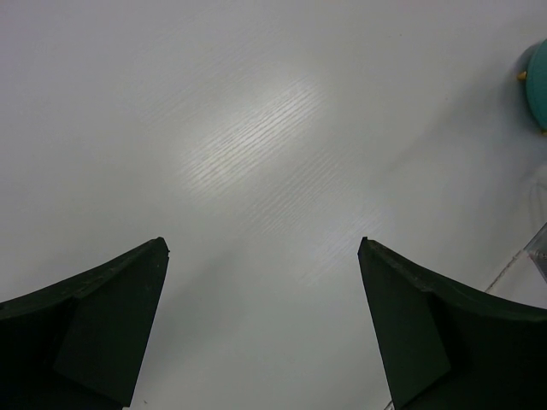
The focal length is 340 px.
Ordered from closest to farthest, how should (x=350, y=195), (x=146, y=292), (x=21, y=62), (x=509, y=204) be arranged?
(x=146, y=292) < (x=21, y=62) < (x=350, y=195) < (x=509, y=204)

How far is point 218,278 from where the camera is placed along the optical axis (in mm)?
330

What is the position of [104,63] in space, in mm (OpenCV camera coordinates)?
(-155, -128, 299)

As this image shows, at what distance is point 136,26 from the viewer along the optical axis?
0.307 m

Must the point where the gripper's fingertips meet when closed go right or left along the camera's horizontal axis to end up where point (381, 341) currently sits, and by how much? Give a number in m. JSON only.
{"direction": "right", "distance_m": 0.045}

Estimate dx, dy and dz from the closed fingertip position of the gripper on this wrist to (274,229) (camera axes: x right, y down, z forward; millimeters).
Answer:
(5, 6, 199)

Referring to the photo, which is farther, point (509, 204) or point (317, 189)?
point (509, 204)

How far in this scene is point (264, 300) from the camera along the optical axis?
0.345m

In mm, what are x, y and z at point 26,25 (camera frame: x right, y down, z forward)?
(-212, -152, 281)

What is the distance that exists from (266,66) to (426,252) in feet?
0.946

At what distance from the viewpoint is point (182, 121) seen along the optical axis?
320mm

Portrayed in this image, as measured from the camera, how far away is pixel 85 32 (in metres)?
0.294

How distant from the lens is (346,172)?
37.5cm

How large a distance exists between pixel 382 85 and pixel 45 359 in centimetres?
40.1

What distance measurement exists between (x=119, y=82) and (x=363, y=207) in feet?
0.918

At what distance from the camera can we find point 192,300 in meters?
0.323

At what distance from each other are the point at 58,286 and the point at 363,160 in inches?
13.34

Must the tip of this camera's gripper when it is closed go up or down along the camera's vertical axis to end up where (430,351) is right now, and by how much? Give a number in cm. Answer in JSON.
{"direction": "down", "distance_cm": 1.8}

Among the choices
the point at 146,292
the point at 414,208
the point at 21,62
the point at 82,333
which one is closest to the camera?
the point at 82,333

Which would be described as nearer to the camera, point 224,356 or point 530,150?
point 224,356

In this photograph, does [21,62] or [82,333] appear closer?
[82,333]

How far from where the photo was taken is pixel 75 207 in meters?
0.292

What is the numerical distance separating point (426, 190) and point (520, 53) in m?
0.252

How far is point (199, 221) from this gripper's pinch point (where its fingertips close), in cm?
18.8

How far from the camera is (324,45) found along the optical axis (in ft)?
1.203

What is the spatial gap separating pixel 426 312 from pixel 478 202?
0.420 metres

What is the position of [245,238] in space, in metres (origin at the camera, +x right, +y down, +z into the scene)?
(-0.031, 0.034, 0.339)
